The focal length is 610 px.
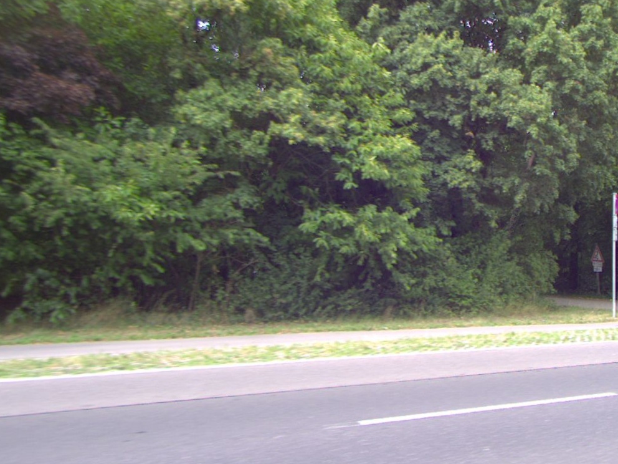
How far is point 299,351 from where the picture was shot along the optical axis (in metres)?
8.72

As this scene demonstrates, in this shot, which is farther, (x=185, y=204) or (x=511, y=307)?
(x=511, y=307)

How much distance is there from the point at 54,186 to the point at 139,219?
159 centimetres

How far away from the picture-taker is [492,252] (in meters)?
16.5

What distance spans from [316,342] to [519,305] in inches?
388

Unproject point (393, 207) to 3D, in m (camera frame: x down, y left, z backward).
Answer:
(-0.60, -2.23, -15.97)

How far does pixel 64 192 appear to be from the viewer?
38.9 ft

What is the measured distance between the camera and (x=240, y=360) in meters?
8.05

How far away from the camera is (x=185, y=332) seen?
1188cm

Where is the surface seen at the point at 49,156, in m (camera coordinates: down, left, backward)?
(-1.41, 4.98, -12.94)

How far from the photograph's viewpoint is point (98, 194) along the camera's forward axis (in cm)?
1176

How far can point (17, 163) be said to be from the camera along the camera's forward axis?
1159 centimetres

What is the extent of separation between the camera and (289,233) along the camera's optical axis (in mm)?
14906

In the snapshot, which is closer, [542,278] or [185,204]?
[185,204]

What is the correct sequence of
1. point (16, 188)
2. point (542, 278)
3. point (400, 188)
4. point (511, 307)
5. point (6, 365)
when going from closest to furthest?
point (6, 365)
point (16, 188)
point (400, 188)
point (511, 307)
point (542, 278)

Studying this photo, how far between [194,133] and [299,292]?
4122 millimetres

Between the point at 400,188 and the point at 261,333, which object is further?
the point at 400,188

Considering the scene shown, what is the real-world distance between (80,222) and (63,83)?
2920 mm

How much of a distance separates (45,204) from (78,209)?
1029 mm

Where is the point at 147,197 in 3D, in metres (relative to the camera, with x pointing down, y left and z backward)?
(-0.62, 3.04, -12.43)

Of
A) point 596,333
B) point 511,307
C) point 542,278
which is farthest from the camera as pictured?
point 542,278

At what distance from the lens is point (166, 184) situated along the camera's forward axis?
13699mm

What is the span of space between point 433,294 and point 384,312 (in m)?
1.55
